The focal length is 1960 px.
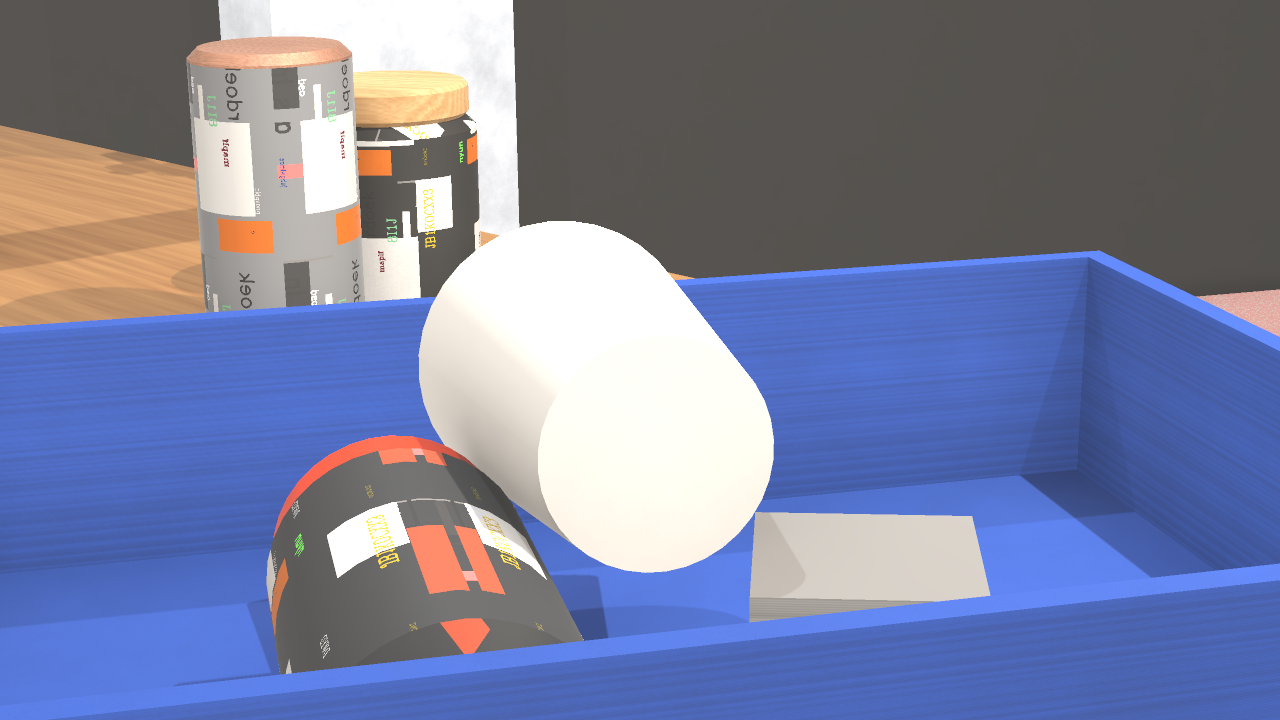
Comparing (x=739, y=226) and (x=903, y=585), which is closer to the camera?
(x=903, y=585)

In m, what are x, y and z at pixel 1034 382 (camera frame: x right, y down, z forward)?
(0.128, 0.007, 0.635)

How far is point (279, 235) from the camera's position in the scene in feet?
2.566

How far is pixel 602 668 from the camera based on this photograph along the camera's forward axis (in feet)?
1.128

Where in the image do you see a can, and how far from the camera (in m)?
(276,172), 0.775 m

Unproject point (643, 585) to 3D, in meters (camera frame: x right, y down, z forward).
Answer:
(0.001, 0.064, 0.558)

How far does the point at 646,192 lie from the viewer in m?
3.243

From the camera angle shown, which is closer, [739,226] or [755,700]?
[755,700]

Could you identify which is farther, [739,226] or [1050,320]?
[739,226]

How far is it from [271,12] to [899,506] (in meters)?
1.513

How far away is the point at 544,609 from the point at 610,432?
0.052m

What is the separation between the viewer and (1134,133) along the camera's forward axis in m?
3.455

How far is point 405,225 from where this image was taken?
2.752 ft

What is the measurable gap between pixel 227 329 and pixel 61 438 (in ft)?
0.186

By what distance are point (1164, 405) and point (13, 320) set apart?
1.670 feet

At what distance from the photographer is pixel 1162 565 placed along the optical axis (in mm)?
568

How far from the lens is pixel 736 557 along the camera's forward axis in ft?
1.893

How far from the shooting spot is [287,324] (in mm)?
571

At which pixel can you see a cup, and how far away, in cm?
[596,396], 43.2 cm
